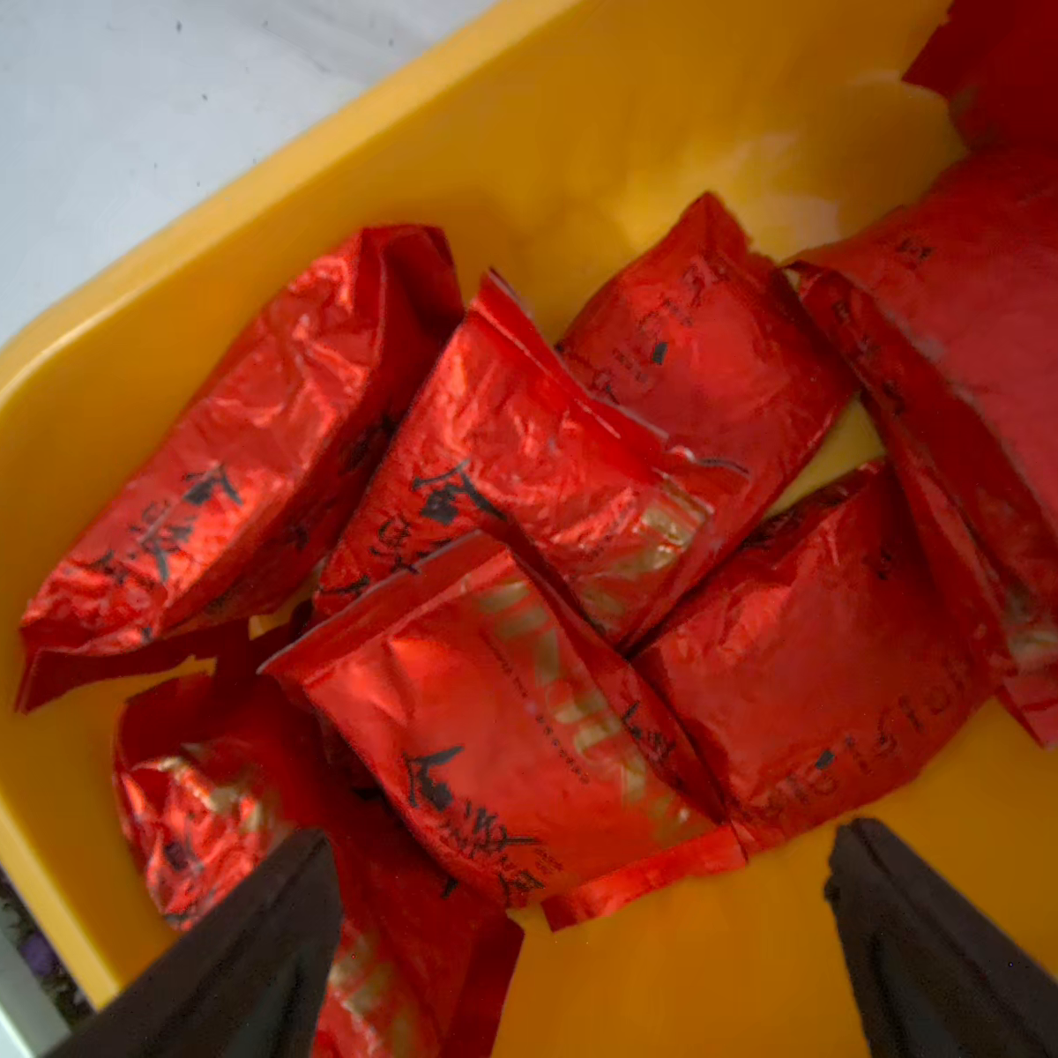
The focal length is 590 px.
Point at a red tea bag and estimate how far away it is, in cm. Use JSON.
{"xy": [817, 677], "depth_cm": 12.8}
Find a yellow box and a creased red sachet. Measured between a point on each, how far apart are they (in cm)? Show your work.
Yellow box: pixel (547, 137), depth ≈ 10.1 cm
Creased red sachet: pixel (212, 534), depth ≈ 9.1 cm
Offset across the image ≈ 8.1 cm
Depth offset = 10.1 − 9.1 = 1.0 cm
Distance = √(offset across the image² + depth offset²) = √(8.1² + 1.0²) = 8.2 cm
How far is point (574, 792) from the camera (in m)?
0.116
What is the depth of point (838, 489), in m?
0.137
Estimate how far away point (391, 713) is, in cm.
11.2
